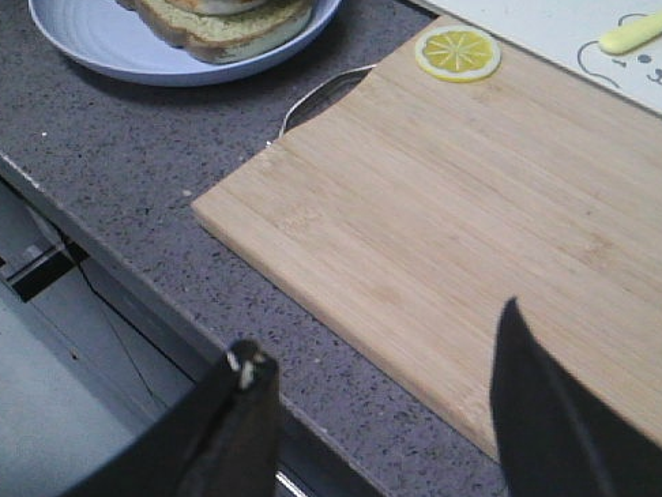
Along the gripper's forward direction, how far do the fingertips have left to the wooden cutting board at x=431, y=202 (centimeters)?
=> about 25.4 centimeters
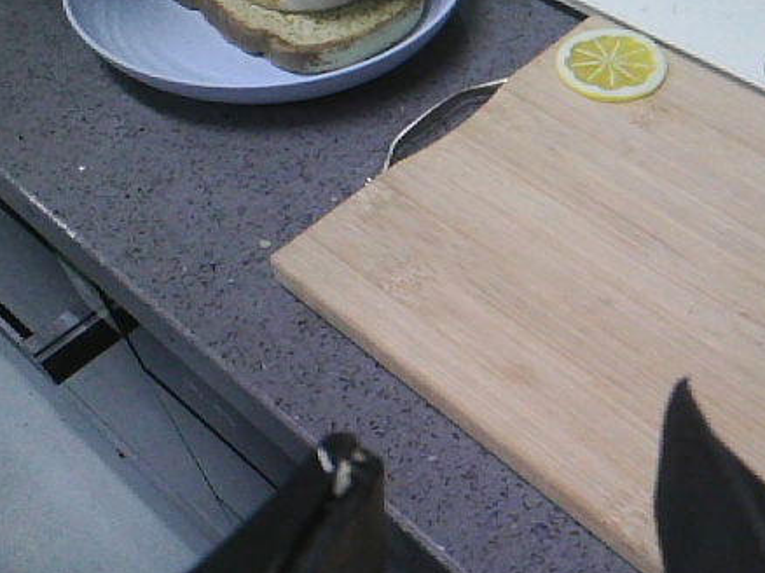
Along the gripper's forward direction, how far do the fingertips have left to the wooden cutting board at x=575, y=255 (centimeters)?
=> about 25.4 centimeters
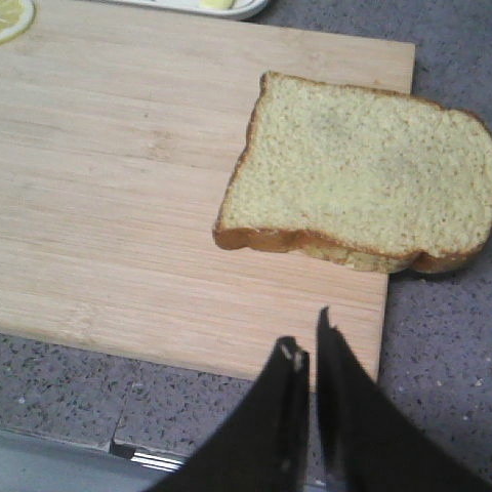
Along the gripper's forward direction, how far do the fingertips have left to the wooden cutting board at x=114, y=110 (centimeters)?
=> about 22.1 centimeters
